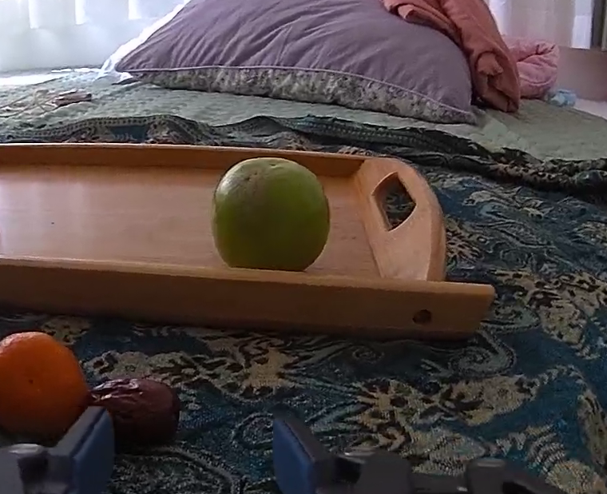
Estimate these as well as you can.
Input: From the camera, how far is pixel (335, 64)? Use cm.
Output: 97.2
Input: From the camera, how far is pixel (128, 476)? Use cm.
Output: 16.3
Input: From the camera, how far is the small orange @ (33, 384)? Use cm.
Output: 16.7
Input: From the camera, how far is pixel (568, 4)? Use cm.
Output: 161.1
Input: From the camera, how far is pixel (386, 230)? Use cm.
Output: 34.3
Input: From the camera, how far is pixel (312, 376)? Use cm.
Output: 22.1
